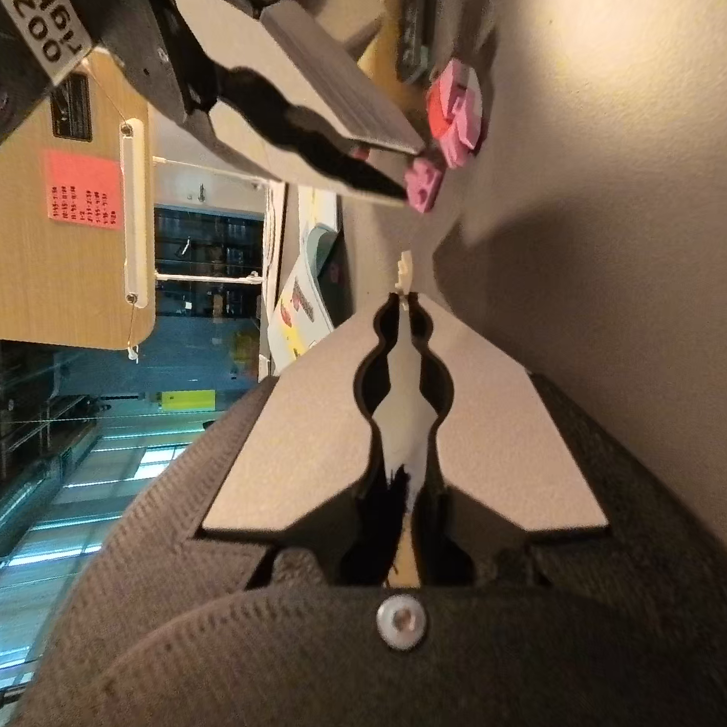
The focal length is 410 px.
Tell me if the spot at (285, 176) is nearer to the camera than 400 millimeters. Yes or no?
yes

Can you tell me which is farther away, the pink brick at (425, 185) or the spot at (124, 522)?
the pink brick at (425, 185)

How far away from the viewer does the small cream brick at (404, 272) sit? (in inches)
5.6 inches

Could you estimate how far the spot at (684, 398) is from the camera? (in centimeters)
6.8 centimeters

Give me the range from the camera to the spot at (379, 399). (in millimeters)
113 millimeters

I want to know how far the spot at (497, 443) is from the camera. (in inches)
3.1 inches

